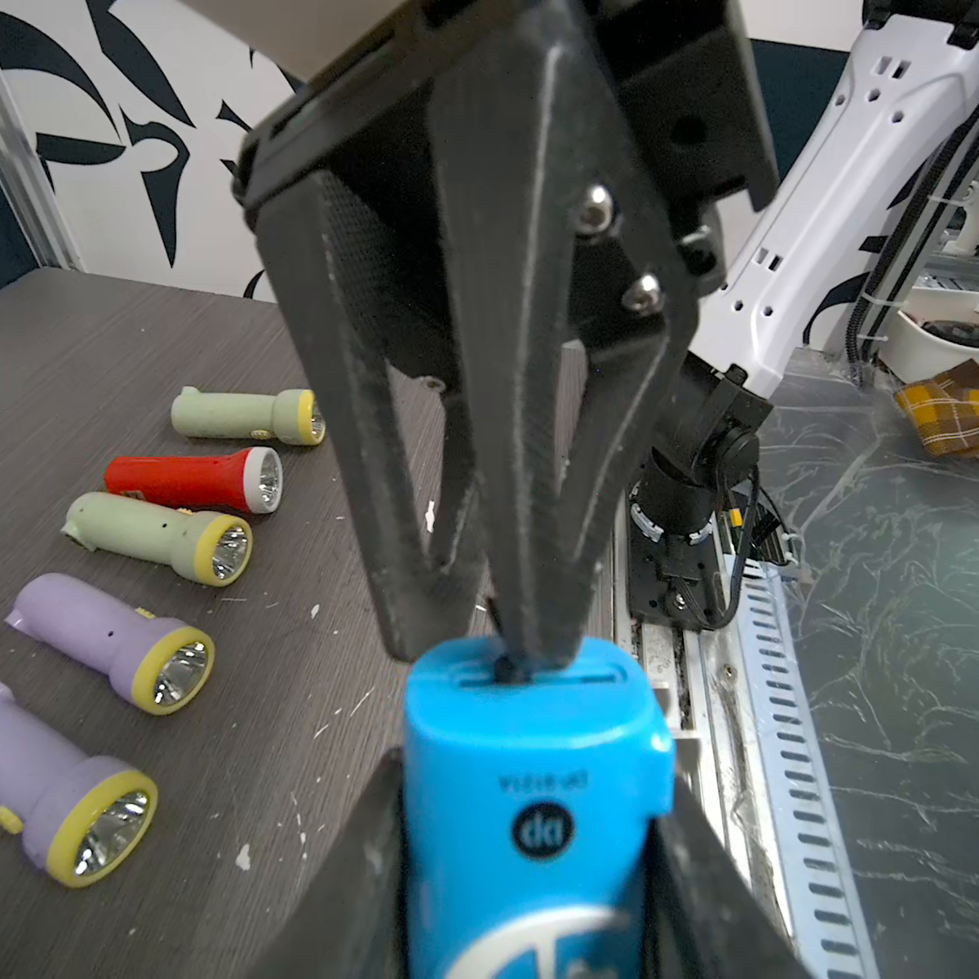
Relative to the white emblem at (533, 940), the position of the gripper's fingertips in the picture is higher.
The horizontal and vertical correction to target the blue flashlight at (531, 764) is 0.1in right and 1.1in up.
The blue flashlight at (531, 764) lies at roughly 2.6in from the camera.
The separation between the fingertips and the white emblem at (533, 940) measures 1.0in.
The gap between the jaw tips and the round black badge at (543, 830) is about 1.1in.
